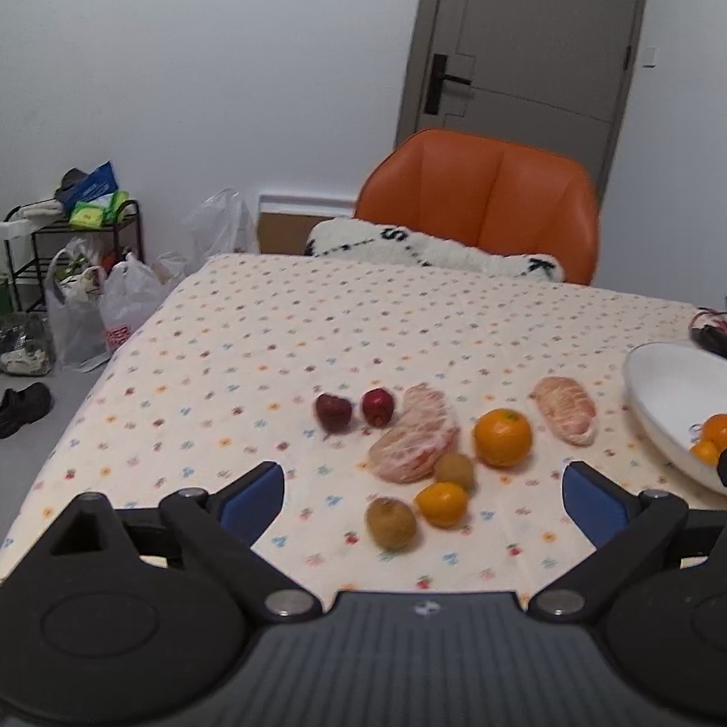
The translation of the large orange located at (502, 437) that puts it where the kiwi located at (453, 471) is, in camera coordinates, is 3.1 cm to the left, 1.5 cm down and 2.3 cm back.
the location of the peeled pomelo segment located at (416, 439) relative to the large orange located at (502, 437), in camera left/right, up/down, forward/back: 5.2 cm to the left, 0.0 cm down and 0.3 cm back
